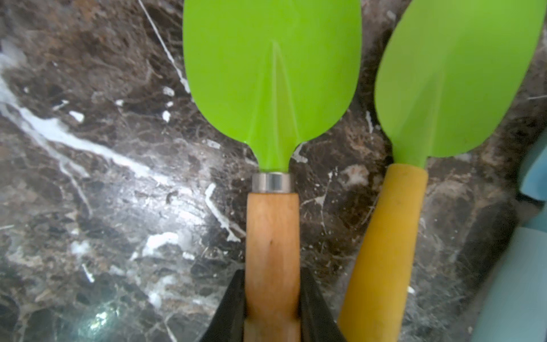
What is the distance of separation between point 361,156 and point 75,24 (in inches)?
5.66

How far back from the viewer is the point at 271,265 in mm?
74

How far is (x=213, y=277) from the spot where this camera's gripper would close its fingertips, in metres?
0.034

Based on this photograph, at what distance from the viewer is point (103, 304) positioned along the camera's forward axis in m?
0.101

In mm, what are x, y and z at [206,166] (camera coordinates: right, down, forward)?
(-33, -1, 96)

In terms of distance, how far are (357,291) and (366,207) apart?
0.040 metres

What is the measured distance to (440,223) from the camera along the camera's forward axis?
0.373ft

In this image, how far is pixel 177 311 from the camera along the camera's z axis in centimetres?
10.5

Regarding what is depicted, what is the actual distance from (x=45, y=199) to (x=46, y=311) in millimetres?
56

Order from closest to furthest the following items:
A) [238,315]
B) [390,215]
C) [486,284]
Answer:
[238,315] → [390,215] → [486,284]

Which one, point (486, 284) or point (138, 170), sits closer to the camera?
point (138, 170)

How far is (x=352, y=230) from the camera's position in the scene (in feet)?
0.357

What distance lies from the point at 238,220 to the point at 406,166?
8.8cm

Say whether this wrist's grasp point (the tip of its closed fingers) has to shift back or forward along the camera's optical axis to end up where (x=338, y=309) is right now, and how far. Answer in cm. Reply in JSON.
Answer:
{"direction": "forward", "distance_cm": 2.0}

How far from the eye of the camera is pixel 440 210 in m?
0.113

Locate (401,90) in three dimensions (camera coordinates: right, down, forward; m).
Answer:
(0.064, -0.037, 0.095)

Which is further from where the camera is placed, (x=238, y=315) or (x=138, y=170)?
(x=138, y=170)

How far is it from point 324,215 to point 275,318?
0.170 ft

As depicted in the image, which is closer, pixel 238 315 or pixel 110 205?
pixel 238 315

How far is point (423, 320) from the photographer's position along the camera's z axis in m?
0.123

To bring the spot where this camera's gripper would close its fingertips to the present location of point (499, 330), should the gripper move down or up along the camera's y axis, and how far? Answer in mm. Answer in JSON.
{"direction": "down", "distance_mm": 32}

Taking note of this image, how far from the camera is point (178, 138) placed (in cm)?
9.2

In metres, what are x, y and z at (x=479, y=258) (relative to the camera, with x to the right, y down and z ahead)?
(0.130, 0.052, 0.120)

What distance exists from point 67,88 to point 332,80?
0.118m

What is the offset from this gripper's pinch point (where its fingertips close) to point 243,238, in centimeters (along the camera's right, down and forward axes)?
(-1.7, -1.6, 0.8)

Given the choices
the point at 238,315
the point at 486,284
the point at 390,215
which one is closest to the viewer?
the point at 238,315

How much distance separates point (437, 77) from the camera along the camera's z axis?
9.9cm
